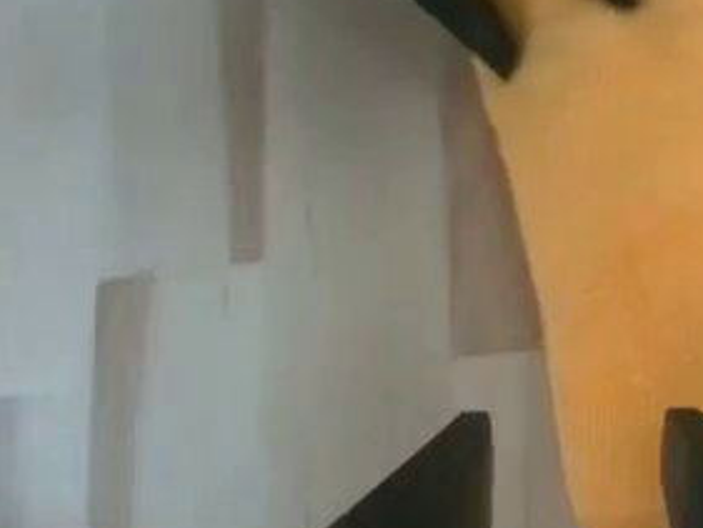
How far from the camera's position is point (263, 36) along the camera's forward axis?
0.669 ft

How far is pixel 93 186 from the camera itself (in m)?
0.21

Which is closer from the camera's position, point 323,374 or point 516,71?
point 516,71

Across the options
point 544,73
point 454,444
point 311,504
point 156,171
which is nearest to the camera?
point 454,444

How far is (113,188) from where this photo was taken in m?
0.21

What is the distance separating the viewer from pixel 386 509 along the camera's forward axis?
0.244ft

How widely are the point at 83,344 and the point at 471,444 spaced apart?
137mm

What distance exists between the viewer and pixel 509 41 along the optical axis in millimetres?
146

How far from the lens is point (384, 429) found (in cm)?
17.1

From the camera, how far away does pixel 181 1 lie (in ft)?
0.71

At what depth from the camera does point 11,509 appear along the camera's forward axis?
202 mm

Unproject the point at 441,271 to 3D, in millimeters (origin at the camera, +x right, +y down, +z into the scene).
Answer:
(20, 2, 173)

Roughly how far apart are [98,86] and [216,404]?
3.49 inches

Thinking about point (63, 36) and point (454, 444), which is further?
point (63, 36)

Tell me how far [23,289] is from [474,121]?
119 mm

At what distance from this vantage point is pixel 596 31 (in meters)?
0.14

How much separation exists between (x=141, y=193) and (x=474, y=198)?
0.274ft

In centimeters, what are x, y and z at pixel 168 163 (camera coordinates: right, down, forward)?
(-4.3, -2.4, 20.7)

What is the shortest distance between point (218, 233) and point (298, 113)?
34 millimetres

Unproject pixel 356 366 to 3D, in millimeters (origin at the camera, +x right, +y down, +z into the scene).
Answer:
(2, 22, 177)

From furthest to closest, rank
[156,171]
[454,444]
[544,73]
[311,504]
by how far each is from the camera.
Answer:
[156,171] → [311,504] → [544,73] → [454,444]

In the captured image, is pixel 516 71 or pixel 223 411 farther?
pixel 223 411

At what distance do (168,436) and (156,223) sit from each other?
5.1cm
